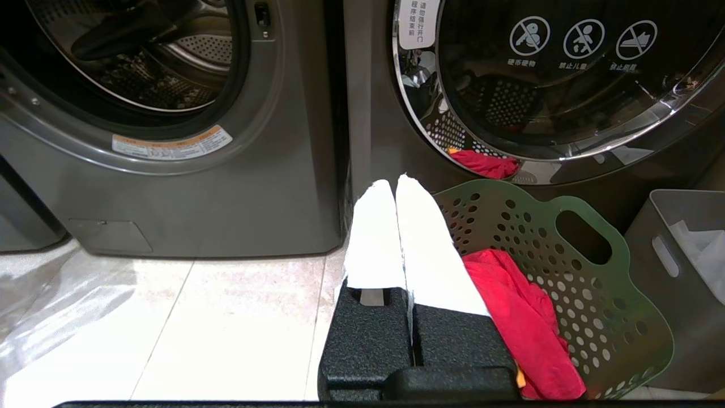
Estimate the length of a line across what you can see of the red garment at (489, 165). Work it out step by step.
Physical size ≈ 11.5 cm
Endpoints: (454, 159), (516, 171)
Size in the image = √((516 − 454)² + (171 − 159)²) = 63 px
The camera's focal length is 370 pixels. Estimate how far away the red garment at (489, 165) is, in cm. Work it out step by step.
Depth = focal length × physical size ÷ size in the image = 370 × 11.5 ÷ 63 = 67.5 cm
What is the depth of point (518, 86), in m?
0.57
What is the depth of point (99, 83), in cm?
72.1
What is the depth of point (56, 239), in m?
0.90
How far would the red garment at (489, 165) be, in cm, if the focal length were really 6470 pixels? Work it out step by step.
Depth = focal length × physical size ÷ size in the image = 6470 × 11.5 ÷ 63 = 1181.0 cm
